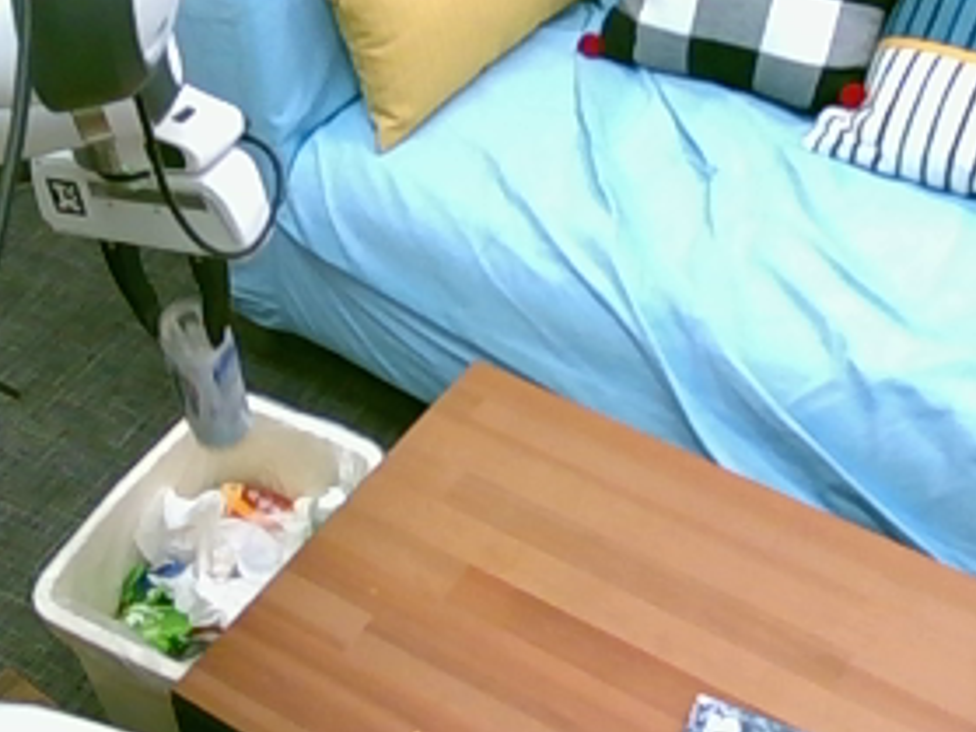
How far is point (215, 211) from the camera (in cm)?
100.6
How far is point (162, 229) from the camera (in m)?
1.04
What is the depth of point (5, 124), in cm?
86.0
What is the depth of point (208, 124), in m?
0.98
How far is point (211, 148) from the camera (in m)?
0.97
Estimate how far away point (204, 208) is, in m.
1.01
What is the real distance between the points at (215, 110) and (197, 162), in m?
0.05
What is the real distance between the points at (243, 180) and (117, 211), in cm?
11.6
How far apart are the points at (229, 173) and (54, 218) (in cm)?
18.2
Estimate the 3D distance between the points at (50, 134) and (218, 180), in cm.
14.1
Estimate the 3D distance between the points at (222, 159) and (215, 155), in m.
0.01
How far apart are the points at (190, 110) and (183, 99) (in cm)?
1.4
